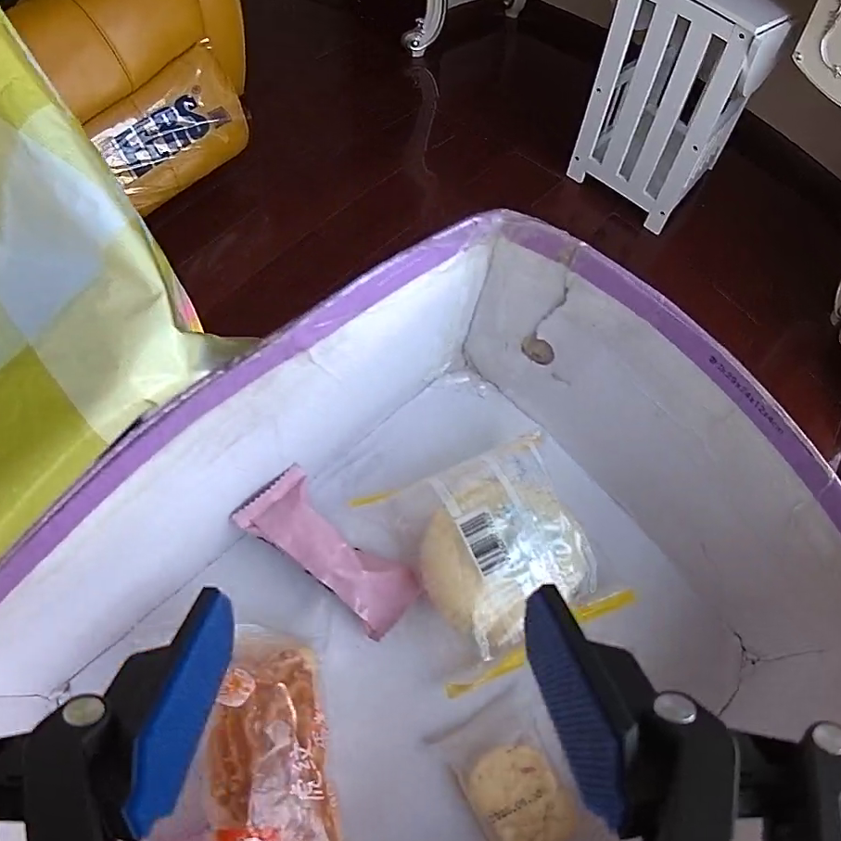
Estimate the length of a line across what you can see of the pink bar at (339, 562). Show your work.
Physical size ~ 8.5 cm
Edge pixels: (260, 490), (400, 618)
Size in pixels = sqrt((400 - 260)**2 + (618 - 490)**2) = 190 px
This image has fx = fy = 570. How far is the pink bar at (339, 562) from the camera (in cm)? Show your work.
Depth = focal length * physical size / size in pixels = 570 * 8.5 / 190 = 25.5 cm
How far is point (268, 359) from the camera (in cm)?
18.2
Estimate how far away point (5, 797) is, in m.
0.057
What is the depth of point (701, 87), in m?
0.669
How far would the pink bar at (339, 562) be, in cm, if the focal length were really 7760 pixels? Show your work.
Depth = focal length * physical size / size in pixels = 7760 * 8.5 / 190 = 347.2 cm
